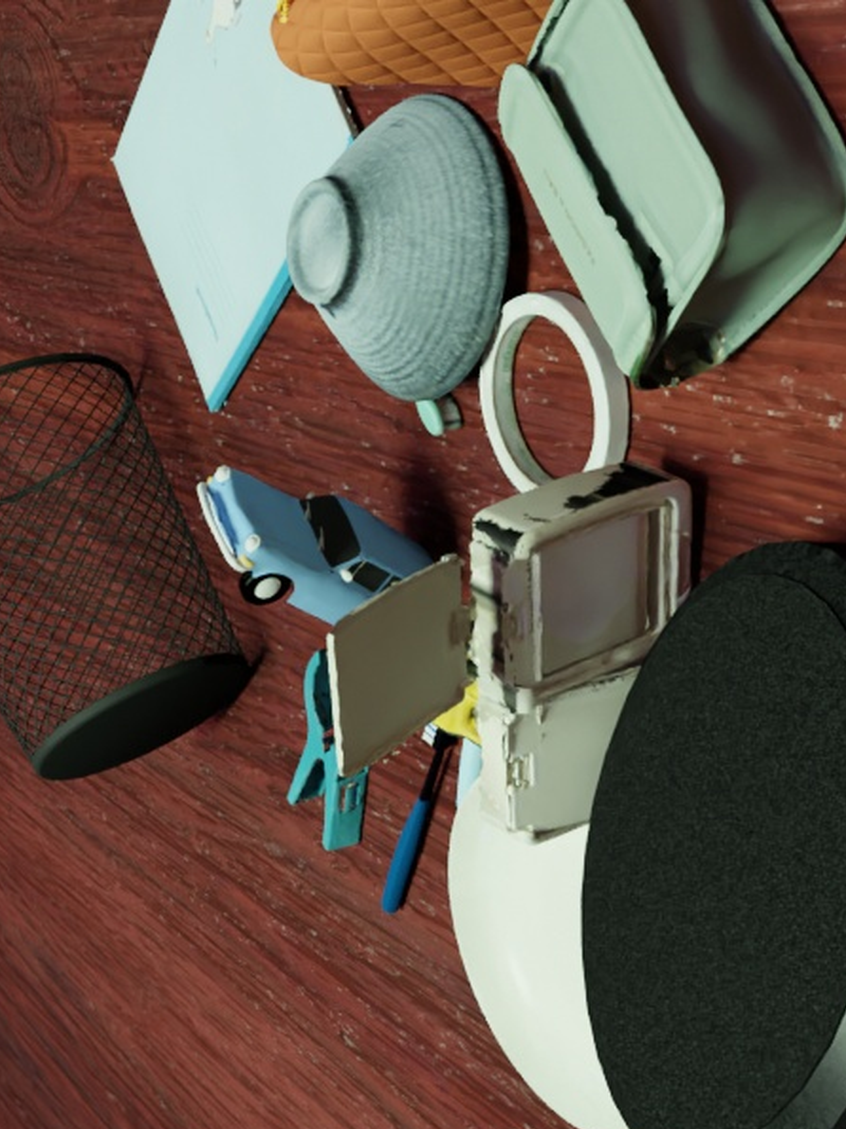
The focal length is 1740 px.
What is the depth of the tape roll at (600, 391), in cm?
75.1
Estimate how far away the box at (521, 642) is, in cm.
67.4
